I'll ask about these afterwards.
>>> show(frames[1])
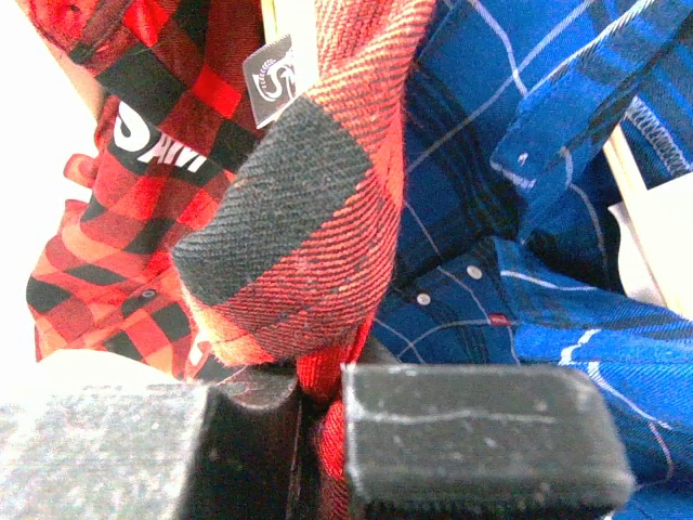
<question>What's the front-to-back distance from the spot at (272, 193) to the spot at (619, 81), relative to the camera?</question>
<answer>9.9 centimeters.</answer>
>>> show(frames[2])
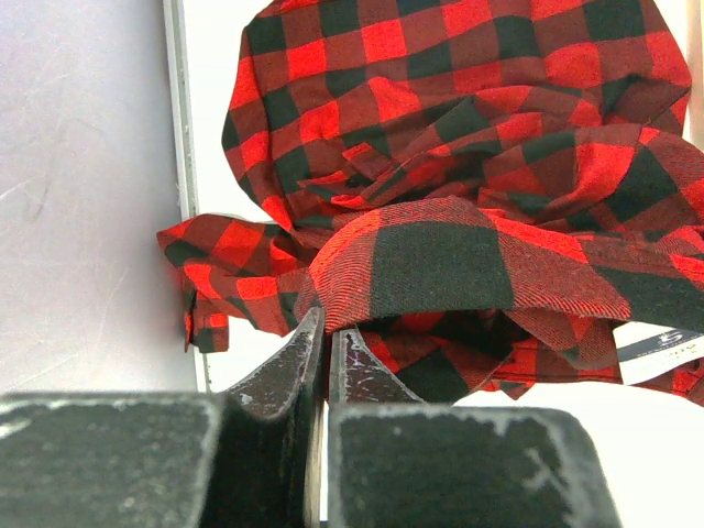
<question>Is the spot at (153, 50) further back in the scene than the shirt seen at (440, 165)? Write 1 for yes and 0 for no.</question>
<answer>1</answer>
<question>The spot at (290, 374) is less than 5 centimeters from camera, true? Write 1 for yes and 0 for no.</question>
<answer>0</answer>
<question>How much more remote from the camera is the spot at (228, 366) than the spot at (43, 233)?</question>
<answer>11.0 centimeters.</answer>
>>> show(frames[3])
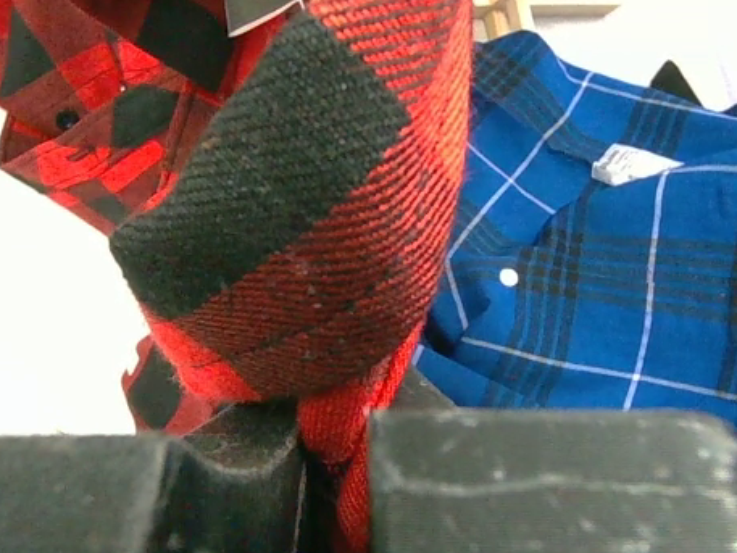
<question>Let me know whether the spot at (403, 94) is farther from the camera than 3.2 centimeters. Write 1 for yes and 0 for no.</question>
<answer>1</answer>
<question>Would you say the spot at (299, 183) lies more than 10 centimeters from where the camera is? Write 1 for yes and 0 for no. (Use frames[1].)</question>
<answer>0</answer>
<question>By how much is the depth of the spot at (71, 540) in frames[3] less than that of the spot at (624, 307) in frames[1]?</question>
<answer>15.3 centimeters.</answer>
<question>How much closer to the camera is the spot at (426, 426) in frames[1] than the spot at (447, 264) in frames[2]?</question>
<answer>9.3 centimeters.</answer>
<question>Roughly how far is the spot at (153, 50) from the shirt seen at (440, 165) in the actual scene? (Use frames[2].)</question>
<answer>37.0 centimeters.</answer>
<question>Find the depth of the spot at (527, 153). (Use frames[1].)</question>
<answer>18.3 centimeters.</answer>
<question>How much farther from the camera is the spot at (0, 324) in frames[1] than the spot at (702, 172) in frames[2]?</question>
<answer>20.1 centimeters.</answer>
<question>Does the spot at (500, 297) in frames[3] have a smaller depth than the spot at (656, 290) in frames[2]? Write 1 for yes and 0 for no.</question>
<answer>0</answer>
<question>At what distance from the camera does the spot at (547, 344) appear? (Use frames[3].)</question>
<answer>38.7 centimeters.</answer>
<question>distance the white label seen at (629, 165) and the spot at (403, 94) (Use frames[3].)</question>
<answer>41.7 centimeters.</answer>
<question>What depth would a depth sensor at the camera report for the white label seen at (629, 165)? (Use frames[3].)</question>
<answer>43.2 centimeters.</answer>
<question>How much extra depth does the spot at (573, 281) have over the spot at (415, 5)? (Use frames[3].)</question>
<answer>33.4 centimeters.</answer>
